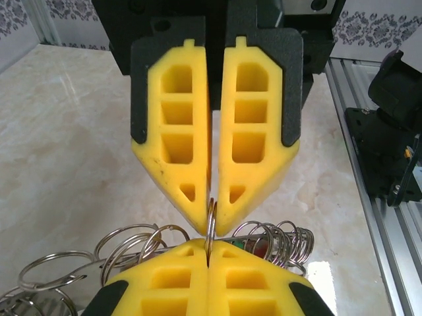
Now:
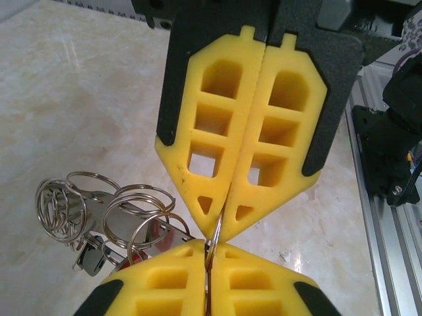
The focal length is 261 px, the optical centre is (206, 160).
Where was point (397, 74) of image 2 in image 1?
[380, 72]
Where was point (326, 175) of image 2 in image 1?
[324, 182]
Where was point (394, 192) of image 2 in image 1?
[395, 192]
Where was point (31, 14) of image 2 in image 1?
[28, 61]
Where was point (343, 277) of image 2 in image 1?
[351, 286]
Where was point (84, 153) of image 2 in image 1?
[85, 189]
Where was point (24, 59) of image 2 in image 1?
[24, 104]
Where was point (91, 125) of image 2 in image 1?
[90, 160]
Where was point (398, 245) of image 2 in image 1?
[406, 246]
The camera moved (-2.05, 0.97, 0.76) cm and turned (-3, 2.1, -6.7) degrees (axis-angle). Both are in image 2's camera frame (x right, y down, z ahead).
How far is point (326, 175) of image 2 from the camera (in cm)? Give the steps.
Match in image 1: (324, 182)
Lens distortion: small
Without the rotation = (324, 182) rotated by (3, -2.1, 6.7) degrees = (310, 181)
Shift in x = 310 - 326 = -16 px
Pixels from centre = 310 - 206 = 104 px
Depth = (focal length × move right - pixels from centre × move ahead) / shift = (261 × (-2.05) - 104 × 0.76) / (-16) = (-535.05 - 79.04) / (-16) = -614.09 / (-16) = 38.4 cm
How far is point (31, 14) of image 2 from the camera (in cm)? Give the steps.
Match in image 1: (28, 61)
Lens distortion: small
Without the rotation = (28, 61) rotated by (3, -2.1, 6.7) degrees = (23, 20)
Shift in x = 23 - 31 = -8 px, too small to triangulate
Depth by eye ≈ 55.9 cm
